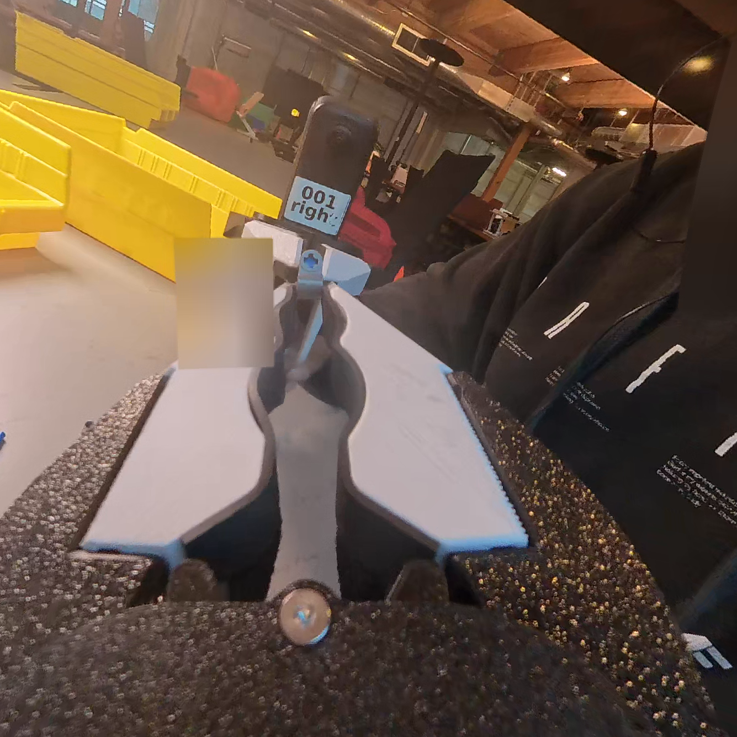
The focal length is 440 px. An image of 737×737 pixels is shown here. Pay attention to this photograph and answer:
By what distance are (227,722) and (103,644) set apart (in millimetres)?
16

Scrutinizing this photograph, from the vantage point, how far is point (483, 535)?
7.0 centimetres

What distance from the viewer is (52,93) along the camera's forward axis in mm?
748

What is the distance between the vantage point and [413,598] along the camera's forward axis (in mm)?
61

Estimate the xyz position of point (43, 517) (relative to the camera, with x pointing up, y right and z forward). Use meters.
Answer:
(-0.022, -0.049, 0.063)

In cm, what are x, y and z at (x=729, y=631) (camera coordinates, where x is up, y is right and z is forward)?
(-10.0, 13.8, 19.9)

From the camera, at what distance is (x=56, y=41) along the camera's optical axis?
29.54 inches

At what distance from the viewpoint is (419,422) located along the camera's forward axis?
0.286 ft

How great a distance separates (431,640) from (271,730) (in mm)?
19

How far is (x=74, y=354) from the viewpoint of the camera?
0.974ft

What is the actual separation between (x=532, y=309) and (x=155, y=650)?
34.7 cm

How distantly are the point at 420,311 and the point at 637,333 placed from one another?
21.7 centimetres

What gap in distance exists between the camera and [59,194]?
369mm

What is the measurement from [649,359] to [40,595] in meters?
0.291

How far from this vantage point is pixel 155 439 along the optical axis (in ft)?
0.254

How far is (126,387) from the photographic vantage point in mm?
296

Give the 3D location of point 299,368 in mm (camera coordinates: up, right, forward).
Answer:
(1, -25, 157)
